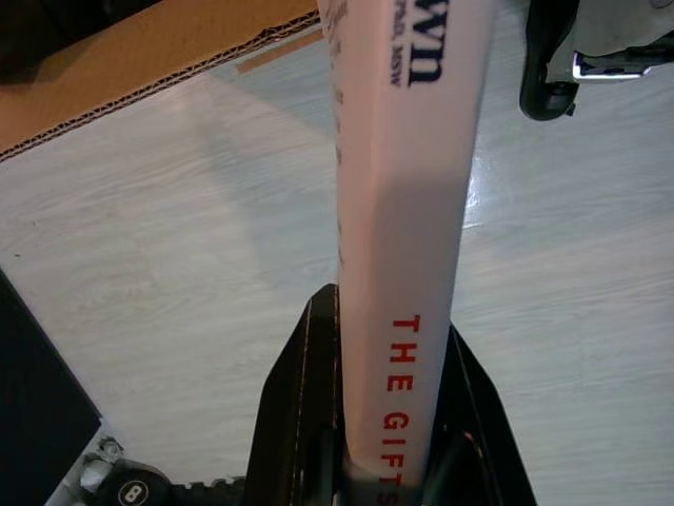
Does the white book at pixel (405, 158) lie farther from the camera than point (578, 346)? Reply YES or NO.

NO

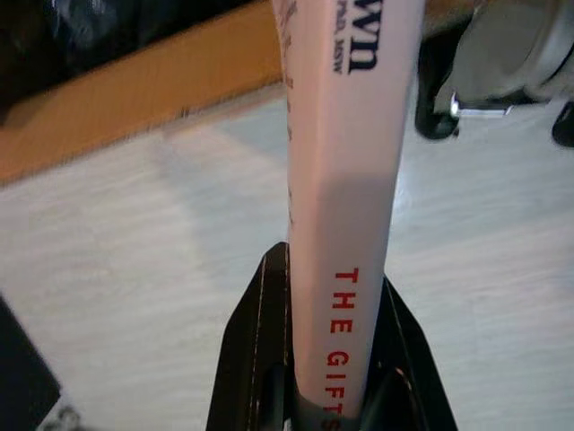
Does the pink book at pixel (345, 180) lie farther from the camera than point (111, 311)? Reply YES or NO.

NO

